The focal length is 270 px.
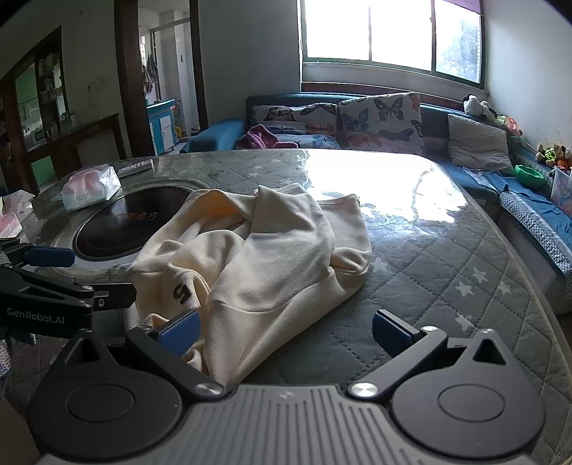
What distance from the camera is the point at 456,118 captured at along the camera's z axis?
1.573m

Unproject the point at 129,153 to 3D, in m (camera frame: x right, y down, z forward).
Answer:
(-1.566, -0.927, 2.156)

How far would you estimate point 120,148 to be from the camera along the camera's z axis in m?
2.081

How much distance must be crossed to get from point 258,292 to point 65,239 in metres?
0.411

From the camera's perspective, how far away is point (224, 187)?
473 millimetres

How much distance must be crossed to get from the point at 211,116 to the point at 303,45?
123.2 centimetres

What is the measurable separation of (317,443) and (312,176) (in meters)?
0.489

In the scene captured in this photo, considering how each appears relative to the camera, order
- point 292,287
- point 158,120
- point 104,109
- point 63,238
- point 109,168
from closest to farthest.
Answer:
point 292,287
point 63,238
point 109,168
point 104,109
point 158,120

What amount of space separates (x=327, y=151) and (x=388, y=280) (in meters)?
0.451

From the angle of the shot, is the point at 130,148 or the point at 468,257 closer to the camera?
the point at 468,257

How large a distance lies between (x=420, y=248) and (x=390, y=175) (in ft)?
0.821

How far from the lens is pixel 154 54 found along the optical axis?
2.752m

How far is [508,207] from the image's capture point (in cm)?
116.0

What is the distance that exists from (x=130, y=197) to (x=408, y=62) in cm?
285.5

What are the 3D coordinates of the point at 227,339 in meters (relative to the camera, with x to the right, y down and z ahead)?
(-0.043, 0.067, 0.180)

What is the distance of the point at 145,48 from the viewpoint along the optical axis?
8.208ft

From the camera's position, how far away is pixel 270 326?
205 millimetres

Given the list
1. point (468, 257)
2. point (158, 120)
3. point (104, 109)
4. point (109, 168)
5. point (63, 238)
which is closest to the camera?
point (468, 257)

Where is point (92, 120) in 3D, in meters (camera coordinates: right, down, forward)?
(-1.964, -1.271, 1.881)

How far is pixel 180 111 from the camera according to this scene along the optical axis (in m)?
3.591

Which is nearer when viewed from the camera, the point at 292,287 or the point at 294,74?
the point at 292,287

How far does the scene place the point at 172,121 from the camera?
311.7 centimetres

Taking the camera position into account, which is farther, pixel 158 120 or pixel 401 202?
pixel 158 120
